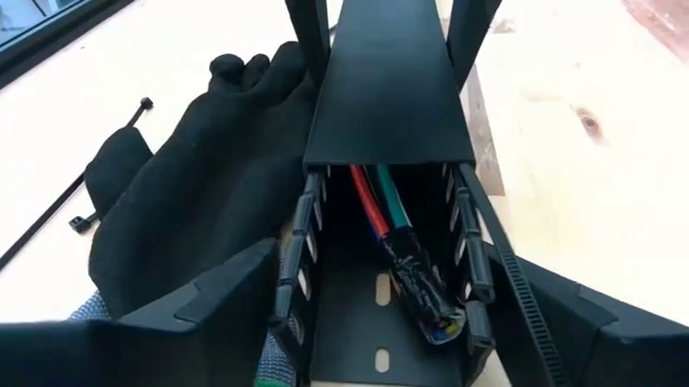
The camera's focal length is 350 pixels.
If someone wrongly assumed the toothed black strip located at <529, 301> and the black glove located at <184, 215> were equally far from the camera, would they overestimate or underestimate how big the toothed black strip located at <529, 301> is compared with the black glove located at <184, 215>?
Overestimate.
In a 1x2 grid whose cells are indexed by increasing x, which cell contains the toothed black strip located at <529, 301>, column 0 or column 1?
Column 1.
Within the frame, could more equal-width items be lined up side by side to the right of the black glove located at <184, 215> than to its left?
Yes.
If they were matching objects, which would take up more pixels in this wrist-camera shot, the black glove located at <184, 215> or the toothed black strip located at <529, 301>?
The toothed black strip.
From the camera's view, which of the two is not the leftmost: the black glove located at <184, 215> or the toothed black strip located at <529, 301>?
The toothed black strip.
